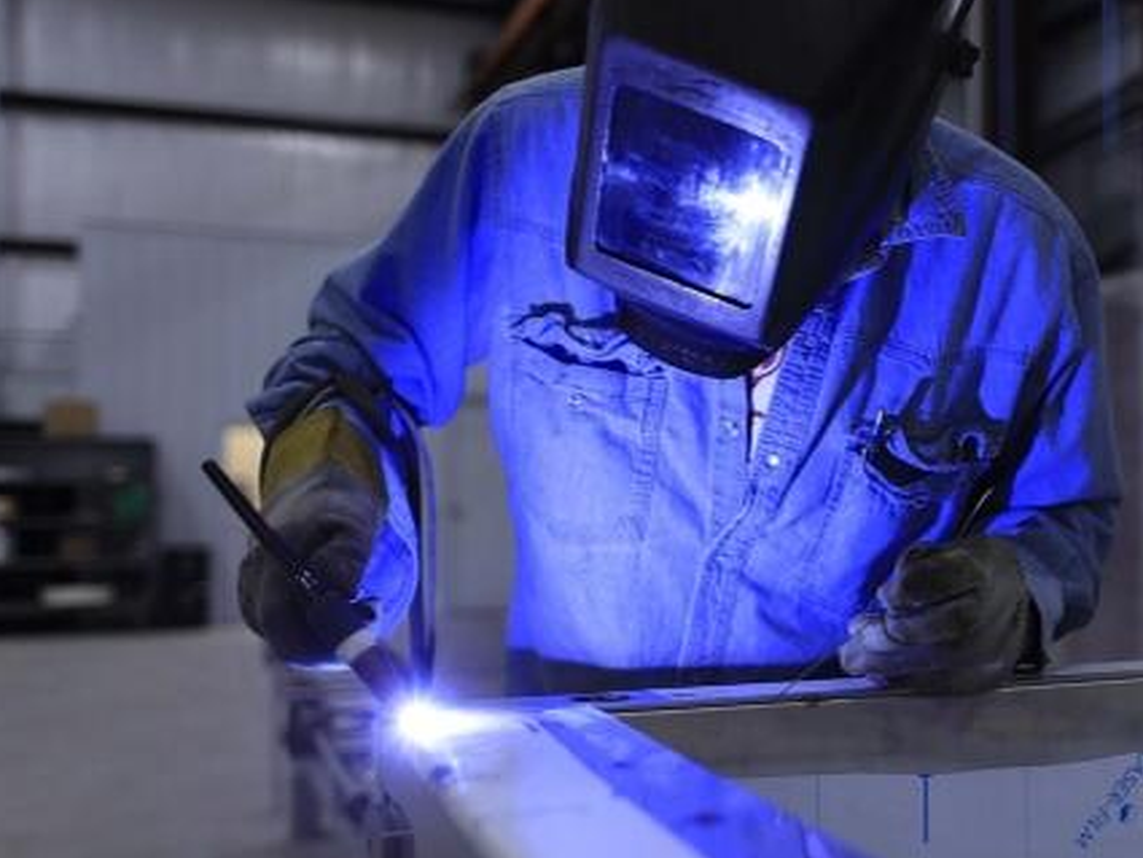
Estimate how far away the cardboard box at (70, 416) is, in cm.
743.8
